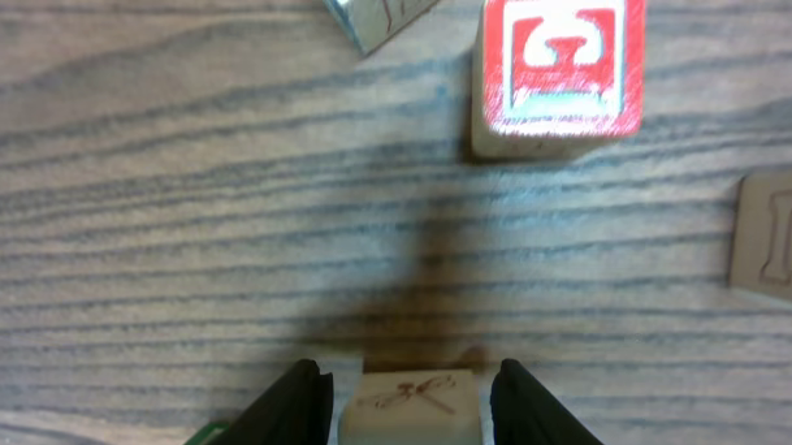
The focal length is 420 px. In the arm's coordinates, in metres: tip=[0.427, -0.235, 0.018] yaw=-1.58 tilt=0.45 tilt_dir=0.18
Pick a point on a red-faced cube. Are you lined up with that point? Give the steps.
Red-faced cube: at (558, 52)
Where the gripper would land: (392, 384)
Gap right in the image: about 0.031 m
Gap up in the image: about 0.069 m
Image right, in the arm's axes = (cos(yaw), sin(yaw)) = (cos(-1.58), sin(-1.58)) = (-0.009, -1.000)
Image up, in the arm's axes = (-sin(yaw), cos(yaw)) = (1.000, -0.009)
Move = gap right * image right + gap up * image up = 0.031 * (-0.009, -1.000) + 0.069 * (1.000, -0.009) = (0.069, -0.032) m
Goal = tip + move = (0.427, -0.235) + (0.069, -0.032) = (0.496, -0.267) m
Distance to move = sqrt(0.069^2 + (-0.032)^2) = 0.076 m
Lined up (within 0.02 m)? 0.076 >= 0.02, so no
